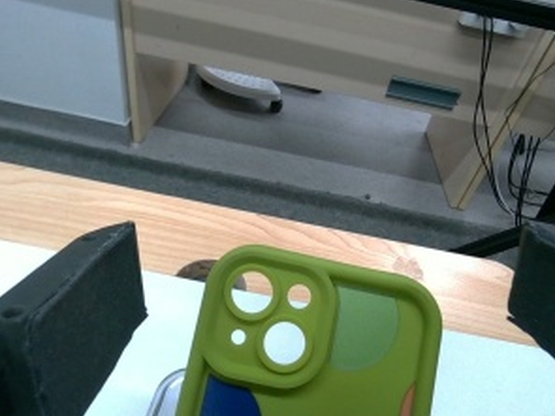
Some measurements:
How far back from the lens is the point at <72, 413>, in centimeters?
6.6 cm
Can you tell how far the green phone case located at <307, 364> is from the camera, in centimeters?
12.8 cm
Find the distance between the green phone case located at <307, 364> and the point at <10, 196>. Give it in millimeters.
293 mm
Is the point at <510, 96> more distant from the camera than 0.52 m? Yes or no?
yes
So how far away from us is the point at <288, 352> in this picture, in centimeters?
21.7 cm
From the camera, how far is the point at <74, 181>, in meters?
0.344 m
